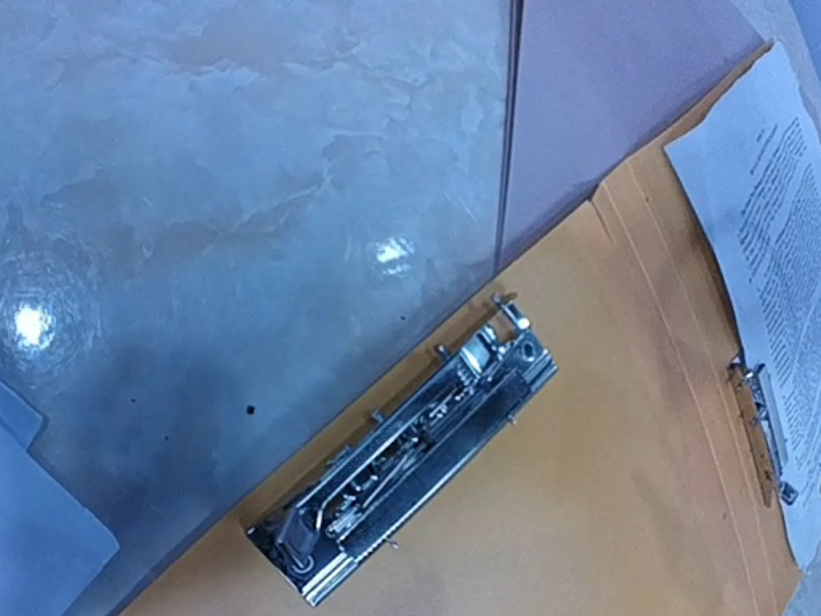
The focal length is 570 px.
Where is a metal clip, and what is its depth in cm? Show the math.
Position in the image: (409, 456)
Endpoints: (375, 414), (443, 485)
Apparent size = √((443 − 375)² + (485 − 414)²) = 98 px
Actual size ≈ 2.6 cm
Distance from the camera = focal length × actual size / apparent size = 570 × 2.6 / 98 = 15.1 cm
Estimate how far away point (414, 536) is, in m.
0.153
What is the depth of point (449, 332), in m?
0.158
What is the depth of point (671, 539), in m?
0.215
